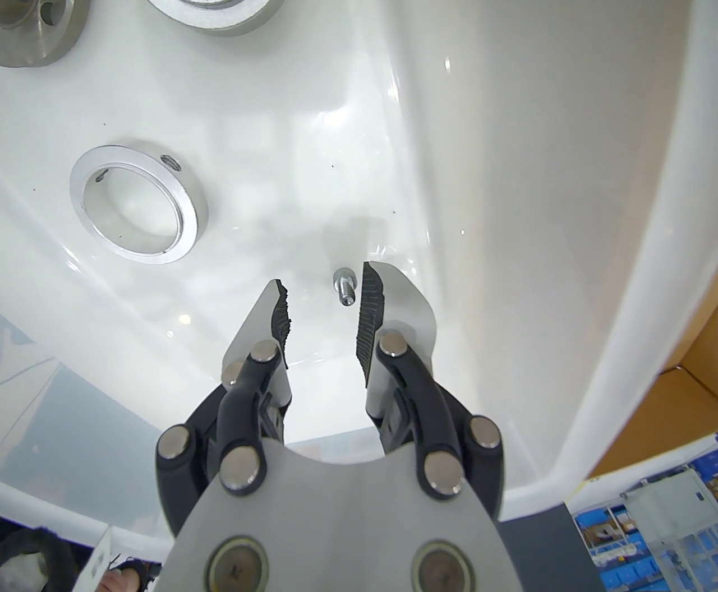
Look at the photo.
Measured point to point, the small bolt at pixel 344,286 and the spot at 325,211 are 4 cm apart.
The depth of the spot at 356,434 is 15 cm.
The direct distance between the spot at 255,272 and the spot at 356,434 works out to 10 cm.
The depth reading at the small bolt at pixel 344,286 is 14 cm.
